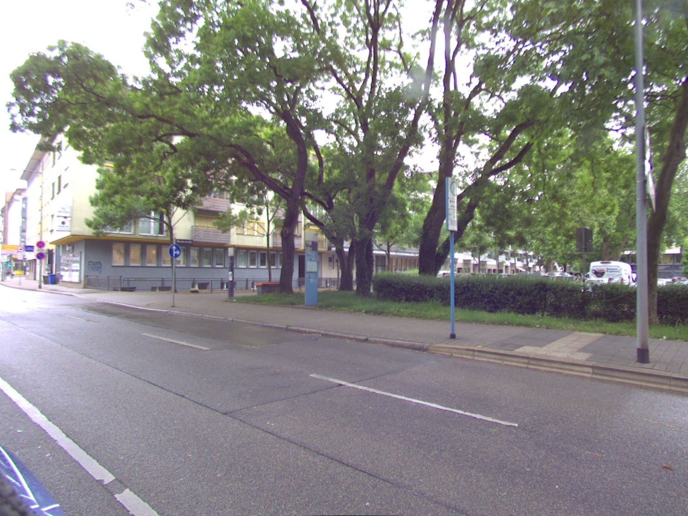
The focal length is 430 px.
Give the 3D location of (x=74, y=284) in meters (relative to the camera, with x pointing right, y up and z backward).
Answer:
(-21.45, -2.01, -34.86)

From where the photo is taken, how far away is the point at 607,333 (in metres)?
9.46

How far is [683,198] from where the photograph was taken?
157 feet

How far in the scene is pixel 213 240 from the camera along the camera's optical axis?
128 feet

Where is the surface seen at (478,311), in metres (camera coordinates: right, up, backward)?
(4.22, -1.63, -13.27)

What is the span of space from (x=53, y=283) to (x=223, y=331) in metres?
40.4

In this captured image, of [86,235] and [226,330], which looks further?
[86,235]

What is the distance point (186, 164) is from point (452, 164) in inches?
605

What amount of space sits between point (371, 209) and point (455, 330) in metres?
9.09

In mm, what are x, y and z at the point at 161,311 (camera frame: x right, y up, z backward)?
(-7218, -2051, -17161)

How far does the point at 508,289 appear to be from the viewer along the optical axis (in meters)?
13.8

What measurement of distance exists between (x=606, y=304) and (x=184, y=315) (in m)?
13.9

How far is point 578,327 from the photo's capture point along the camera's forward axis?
33.4 ft

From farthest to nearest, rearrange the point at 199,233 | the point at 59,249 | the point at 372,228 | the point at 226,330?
the point at 59,249 → the point at 199,233 → the point at 372,228 → the point at 226,330

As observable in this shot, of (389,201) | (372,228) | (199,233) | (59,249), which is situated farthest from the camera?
(59,249)

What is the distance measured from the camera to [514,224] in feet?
70.5

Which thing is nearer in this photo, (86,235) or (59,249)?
(86,235)

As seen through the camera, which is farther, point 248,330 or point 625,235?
point 625,235

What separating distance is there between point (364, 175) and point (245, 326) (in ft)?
44.4

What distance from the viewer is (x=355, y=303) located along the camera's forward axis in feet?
51.8

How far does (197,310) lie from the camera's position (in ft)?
55.5

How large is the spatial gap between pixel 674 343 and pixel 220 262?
124 feet

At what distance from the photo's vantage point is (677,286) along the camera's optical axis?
36.4 ft
